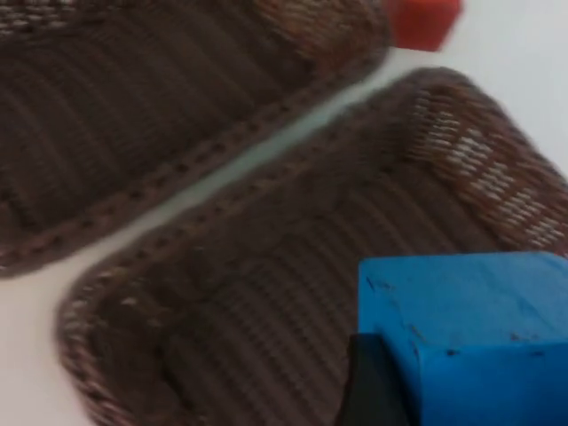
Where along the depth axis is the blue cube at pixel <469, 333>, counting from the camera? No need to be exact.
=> Roughly 9 centimeters
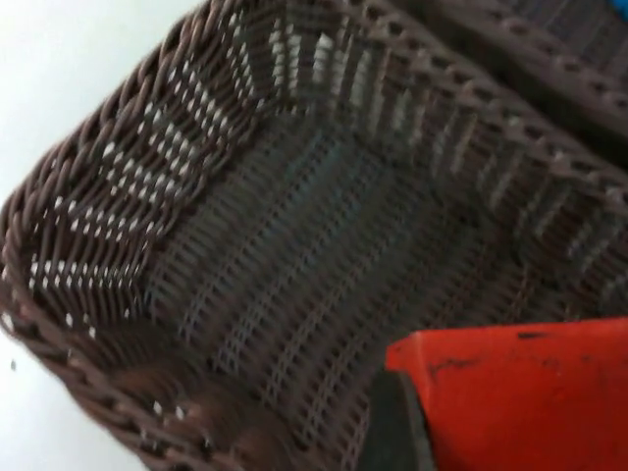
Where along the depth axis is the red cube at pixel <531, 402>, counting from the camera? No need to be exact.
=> Roughly 10 centimeters
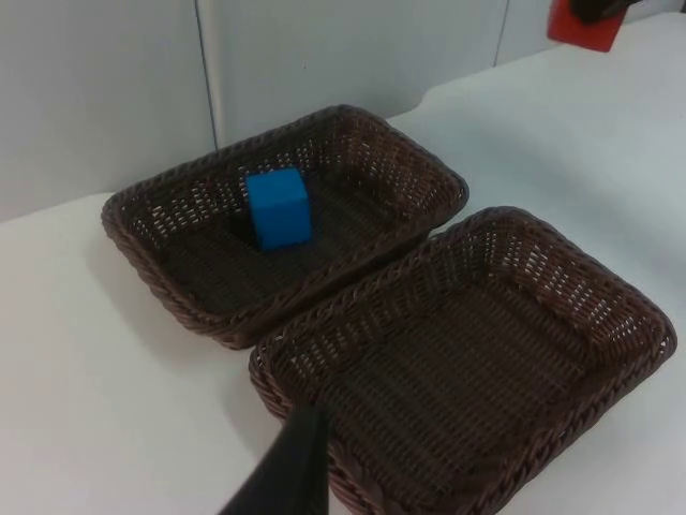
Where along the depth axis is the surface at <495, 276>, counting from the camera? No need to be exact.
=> Roughly 60 centimeters
